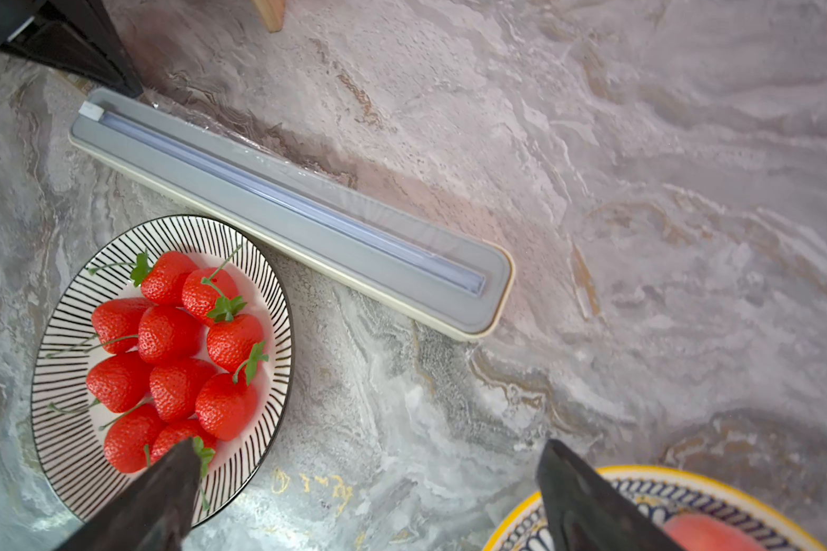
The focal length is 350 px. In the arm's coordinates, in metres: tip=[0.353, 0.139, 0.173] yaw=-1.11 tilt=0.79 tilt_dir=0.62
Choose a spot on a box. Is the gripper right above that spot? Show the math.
Box: pixel (294, 207)
Spot straight below the gripper: (400, 414)
Gap right in the image ≈ -0.064 m
Gap up in the image ≈ 0.121 m
Image right, in the arm's axes = (cos(yaw), sin(yaw)) = (cos(-1.11), sin(-1.11)) = (0.445, -0.896)
Image up, in the arm's axes = (-sin(yaw), cos(yaw)) = (0.896, 0.445)
Move = gap right × image right + gap up × image up = -0.064 × (0.445, -0.896) + 0.121 × (0.896, 0.445) = (0.080, 0.111) m
Target = tip + move = (0.353, 0.139) + (0.080, 0.111) = (0.433, 0.250) m
Length of the move = √(0.080² + 0.111²) = 0.137 m
Lined up (within 0.02 m)? 0.137 ≥ 0.02, so no
